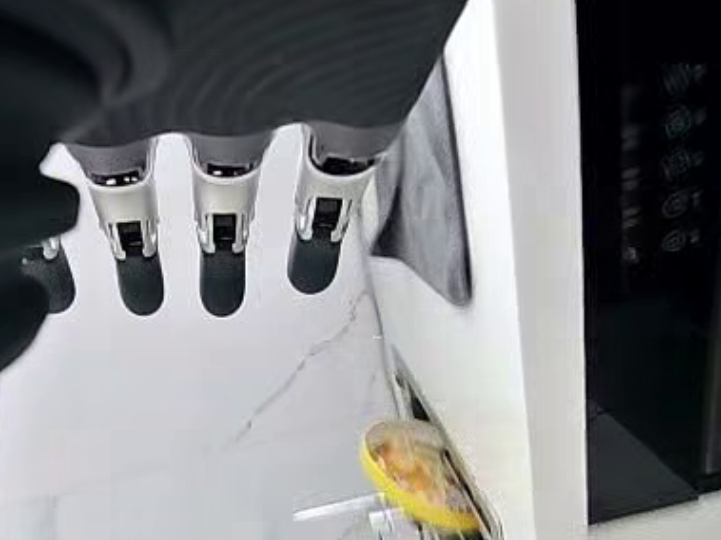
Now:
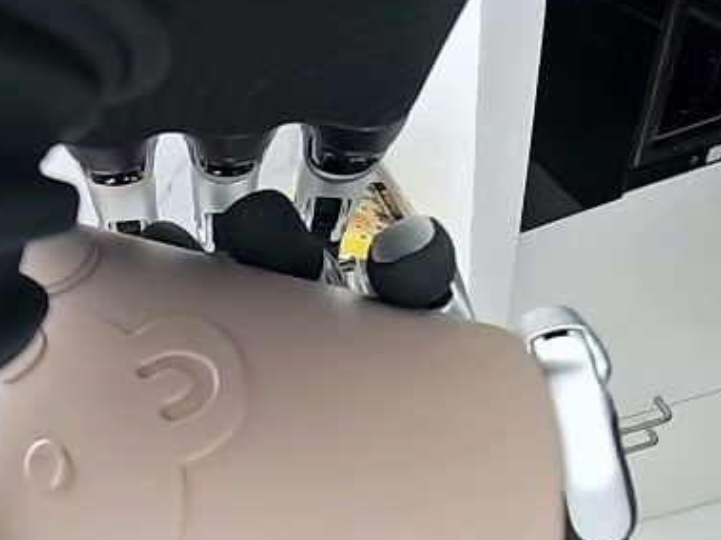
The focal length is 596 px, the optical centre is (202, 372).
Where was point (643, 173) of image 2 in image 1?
[718, 480]
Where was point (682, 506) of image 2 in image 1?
out of view
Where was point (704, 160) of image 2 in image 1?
out of view
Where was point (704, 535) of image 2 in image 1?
out of view
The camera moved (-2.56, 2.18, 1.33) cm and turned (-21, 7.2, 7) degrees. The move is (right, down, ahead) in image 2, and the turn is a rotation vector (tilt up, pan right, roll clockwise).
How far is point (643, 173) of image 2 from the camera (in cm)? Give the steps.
Same point in image 1: (718, 480)
Lens distortion: small
Without the rotation = (718, 480) rotated by (21, -7.2, -7) degrees = (603, 204)
Disparity in x = 603 - 643 = -40 px
Pixels from centre = 603 - 202 = 401 px
Depth = (focal length * move right - pixels from centre * move ahead) / disparity = (596 * (-2.56) - 401 * 1.33) / (-40) = (-1525.76 - 533.33) / (-40) = -2059.09 / (-40) = 51.5 cm
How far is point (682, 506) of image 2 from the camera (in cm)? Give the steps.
Same point in image 1: out of view, so can't triangulate
Depth ~ 103.9 cm
